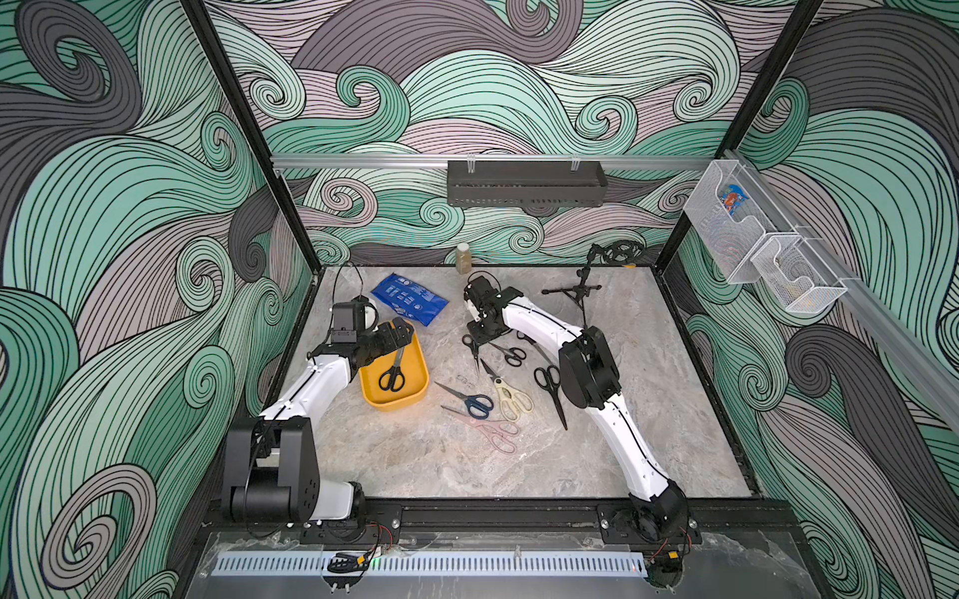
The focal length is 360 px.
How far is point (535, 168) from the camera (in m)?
0.970
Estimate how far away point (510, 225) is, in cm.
115.5
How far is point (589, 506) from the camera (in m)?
0.773
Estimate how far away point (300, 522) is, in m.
0.425
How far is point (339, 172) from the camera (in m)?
1.017
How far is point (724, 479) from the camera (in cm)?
80.7
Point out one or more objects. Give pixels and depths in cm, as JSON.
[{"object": "blue snack packet", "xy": [410, 300], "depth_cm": 110.6}, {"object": "small beige bottle", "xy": [464, 257], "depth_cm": 115.9}, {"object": "black base rail", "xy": [731, 522], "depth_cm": 75.9}, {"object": "black mini tripod", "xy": [580, 291], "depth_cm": 107.6}, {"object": "blue handled scissors", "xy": [478, 406], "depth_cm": 91.1}, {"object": "cream kitchen shears", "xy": [512, 401], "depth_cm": 92.0}]
